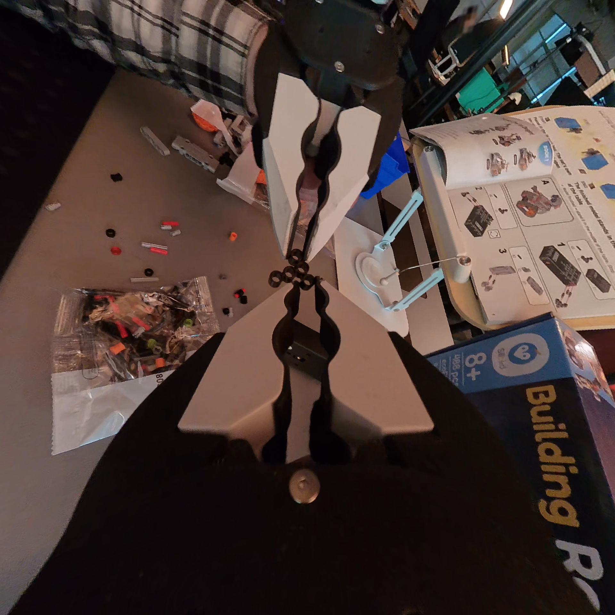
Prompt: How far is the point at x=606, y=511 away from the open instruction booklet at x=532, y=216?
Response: That's roughly 28.6 centimeters.

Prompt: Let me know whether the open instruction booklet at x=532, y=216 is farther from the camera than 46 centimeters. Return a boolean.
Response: False

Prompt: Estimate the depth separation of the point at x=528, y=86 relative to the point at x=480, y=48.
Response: The point at x=528, y=86 is 264.9 centimeters farther back.

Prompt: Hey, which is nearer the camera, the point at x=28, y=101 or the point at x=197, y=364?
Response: The point at x=197, y=364 sits closer.

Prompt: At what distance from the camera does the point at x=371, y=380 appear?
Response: 7.6 centimeters or so.

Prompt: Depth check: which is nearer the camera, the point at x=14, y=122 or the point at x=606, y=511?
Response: The point at x=606, y=511 is closer.

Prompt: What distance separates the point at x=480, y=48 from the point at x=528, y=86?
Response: I'd say 417.9 centimeters.

